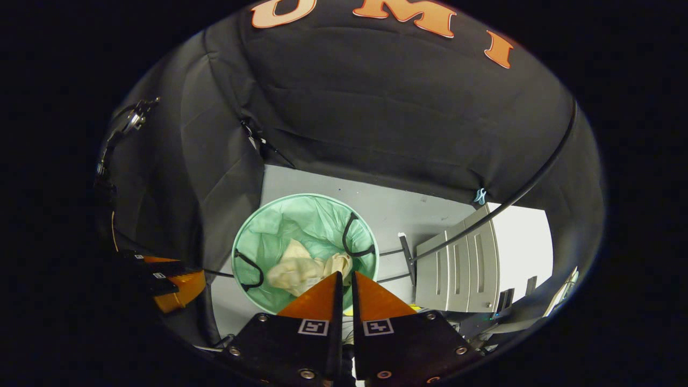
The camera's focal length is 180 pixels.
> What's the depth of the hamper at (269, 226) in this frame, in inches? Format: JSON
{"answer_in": 19.5}
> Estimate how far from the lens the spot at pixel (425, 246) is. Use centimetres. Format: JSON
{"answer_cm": 74.1}
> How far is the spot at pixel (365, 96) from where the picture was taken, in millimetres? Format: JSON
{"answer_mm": 565}
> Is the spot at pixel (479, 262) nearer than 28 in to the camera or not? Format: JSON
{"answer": true}
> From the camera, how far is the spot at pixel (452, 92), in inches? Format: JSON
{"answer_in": 18.1}
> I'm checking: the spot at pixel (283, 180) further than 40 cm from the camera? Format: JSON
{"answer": true}
